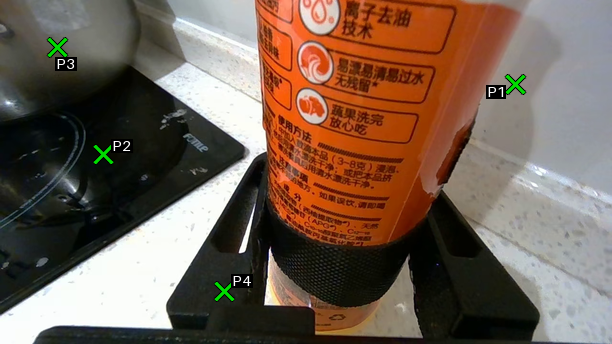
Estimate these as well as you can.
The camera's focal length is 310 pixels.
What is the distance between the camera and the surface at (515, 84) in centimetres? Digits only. 15.2
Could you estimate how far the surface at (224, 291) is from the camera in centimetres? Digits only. 6.4
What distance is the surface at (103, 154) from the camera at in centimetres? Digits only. 25.6
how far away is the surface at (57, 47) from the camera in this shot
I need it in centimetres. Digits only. 27.1
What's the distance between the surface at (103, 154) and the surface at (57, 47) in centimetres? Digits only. 10.9
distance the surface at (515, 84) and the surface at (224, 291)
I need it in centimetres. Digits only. 16.5
